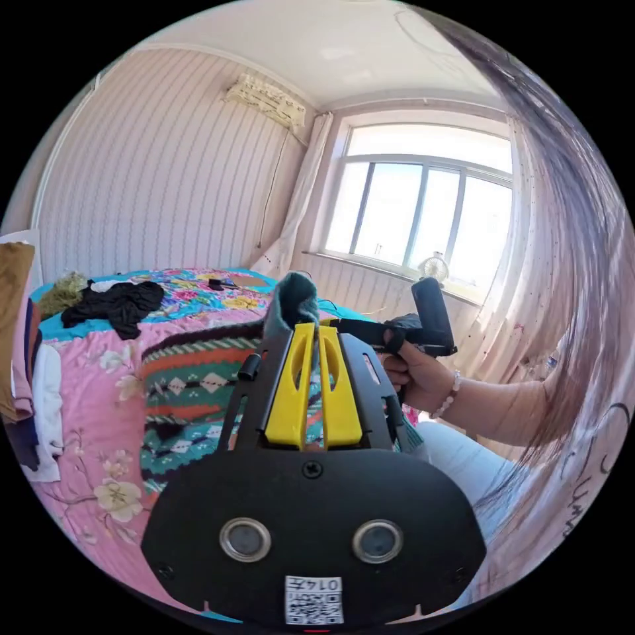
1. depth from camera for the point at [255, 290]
The camera is 1.521 meters from the point at [255, 290].
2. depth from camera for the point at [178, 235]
The camera is 1.518 meters from the point at [178, 235].
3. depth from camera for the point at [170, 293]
The camera is 0.999 meters from the point at [170, 293].
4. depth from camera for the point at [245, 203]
The camera is 1.927 meters from the point at [245, 203].
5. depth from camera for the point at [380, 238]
The camera is 2.095 meters from the point at [380, 238].
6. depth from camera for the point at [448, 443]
The camera is 0.394 meters from the point at [448, 443].
